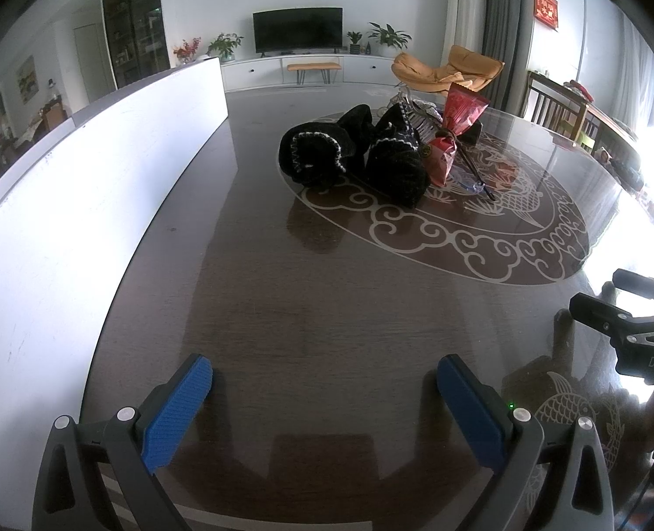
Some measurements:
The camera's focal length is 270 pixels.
<question>Report the point-to-point distance between the surface at (439, 98) and the surface at (235, 68). (in centimeters)</question>
<answer>254</answer>
<question>The surface at (209, 500) — depth? (in centimeters)</question>
<answer>7</answer>
<question>What's the distance from my viewpoint to the surface at (337, 493)? (in centimeters)</question>
<answer>8</answer>
<question>Can you tell if the surface at (132, 296) is closer to the camera than the surface at (236, 217)? Answer yes or no.</question>
<answer>yes</answer>
<question>Compute the depth of the surface at (235, 68) in camera coordinates. (in centimeters)</question>
<answer>208</answer>
<question>At what distance from the camera does the surface at (333, 53) appear? (in centimeters)</question>
<answer>205</answer>
<question>the depth at the surface at (439, 98)? (in centimeters)</question>
<answer>48</answer>
